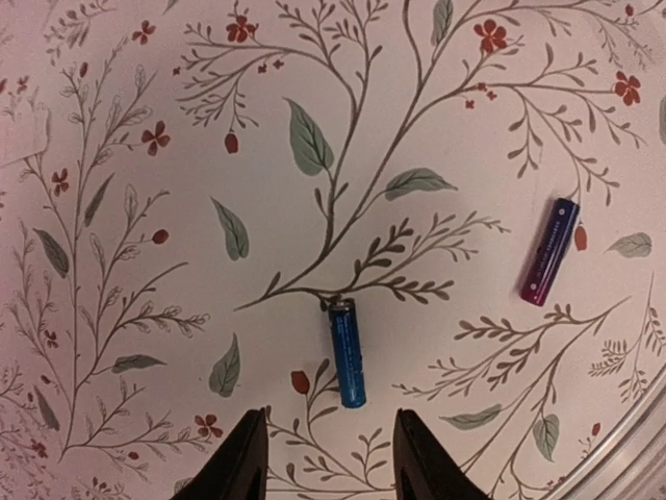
Operator: What is the depth value of point <327, 389>? Round it.
Robot: Approx. 14 centimeters.
Operator: From point <487, 73>, how far is point <150, 342>? Round it.
Robot: Approx. 19 centimeters.
Operator: Let me know the depth of point <487, 73>. Round it.
Robot: Approx. 12 centimeters.
Operator: How far does the camera sit from point <500, 304>? Round it.
Robot: Approx. 13 centimeters.
